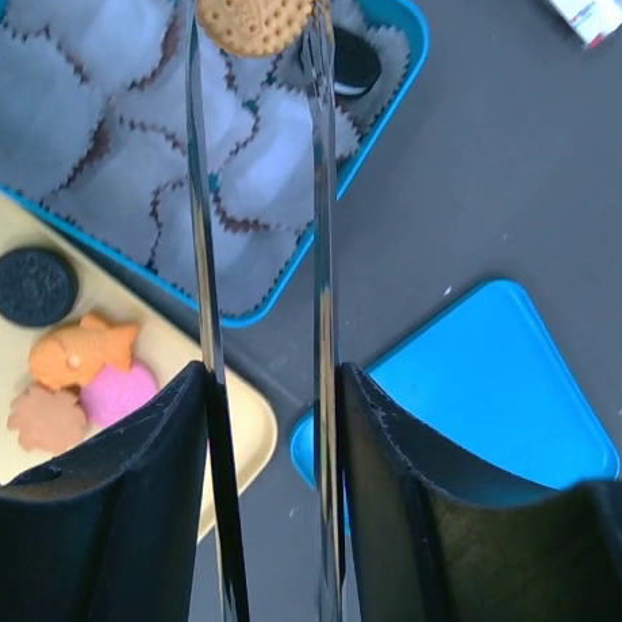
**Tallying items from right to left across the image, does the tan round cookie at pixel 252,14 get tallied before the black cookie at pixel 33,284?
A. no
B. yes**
B.

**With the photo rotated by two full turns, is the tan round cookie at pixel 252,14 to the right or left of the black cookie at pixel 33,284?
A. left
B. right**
B.

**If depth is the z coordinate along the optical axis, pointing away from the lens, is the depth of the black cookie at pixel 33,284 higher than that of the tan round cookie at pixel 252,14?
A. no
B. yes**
B.

